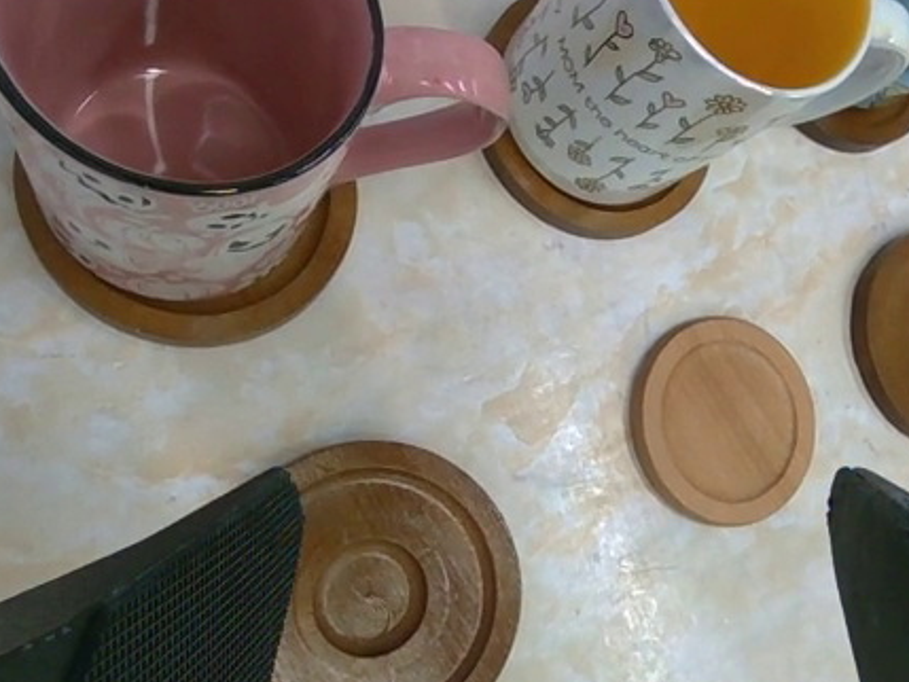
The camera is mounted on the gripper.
**Question:** How far am I from the white flower-patterned mug located at column 651, row 24, measured at the fingertips? Use a full sentence.
**Answer:** The separation between the fingertips and the white flower-patterned mug located at column 651, row 24 measures 17.0 centimeters.

**Question:** How far in front of the tool tip does the dark coaster located at column 227, row 320 sit along the gripper's pointing direction, ignoring sideways offset? Use a full sentence.
**Answer:** Along the gripper's pointing direction, the dark coaster located at column 227, row 320 lies ahead of the fingertips by 13.2 centimeters.

**Question:** The dark coaster located at column 227, row 320 sits on which side of the fingers, left or right? Use a full sentence.
**Answer:** In this image, the dark coaster located at column 227, row 320 sits on the gripper's left.

**Question:** Where's the pink mug located at column 195, row 62 relative to the claw, left or right? Use a full sentence.
**Answer:** The pink mug located at column 195, row 62 lies to the gripper's left.

